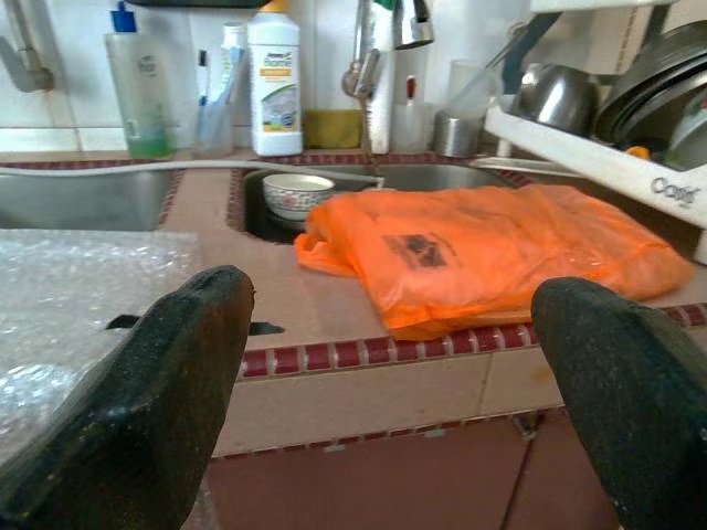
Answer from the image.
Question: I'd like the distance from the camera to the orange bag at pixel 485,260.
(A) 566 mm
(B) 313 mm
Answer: (B) 313 mm

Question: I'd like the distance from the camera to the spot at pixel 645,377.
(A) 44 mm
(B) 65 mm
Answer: (B) 65 mm

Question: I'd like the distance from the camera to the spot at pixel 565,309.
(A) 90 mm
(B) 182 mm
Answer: (A) 90 mm

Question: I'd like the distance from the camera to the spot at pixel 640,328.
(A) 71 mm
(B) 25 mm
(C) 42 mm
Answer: (A) 71 mm

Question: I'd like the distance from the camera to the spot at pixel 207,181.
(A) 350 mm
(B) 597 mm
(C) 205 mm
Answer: (B) 597 mm

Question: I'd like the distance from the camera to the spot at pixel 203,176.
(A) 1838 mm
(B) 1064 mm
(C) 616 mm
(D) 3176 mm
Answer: (C) 616 mm

